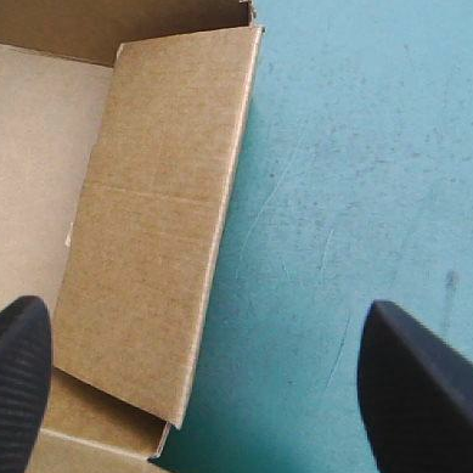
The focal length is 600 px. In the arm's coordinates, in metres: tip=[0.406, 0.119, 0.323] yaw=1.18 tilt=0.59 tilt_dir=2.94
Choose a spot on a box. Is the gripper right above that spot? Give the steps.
Box: at (71, 96)
Going straight down, the gripper lands at: (245, 325)
Offset right in the picture ≈ -0.113 m
Offset up in the picture ≈ 0.143 m
Picture right, in the arm's axes = (cos(yaw), sin(yaw)) = (cos(1.18), sin(1.18)) = (0.381, 0.925)
Picture up, in the arm's axes = (-sin(yaw), cos(yaw)) = (-0.925, 0.381)
Move = offset right · picture right + offset up · picture up = -0.113 · (0.381, 0.925) + 0.143 · (-0.925, 0.381) = (-0.175, -0.050) m
New position = tip + move = (0.406, 0.119) + (-0.175, -0.050) = (0.231, 0.069) m
Distance to move = √((-0.175)² + (-0.050)²) = 0.182 m
Lined up (within 0.02 m)? 0.182 ≥ 0.02, so no
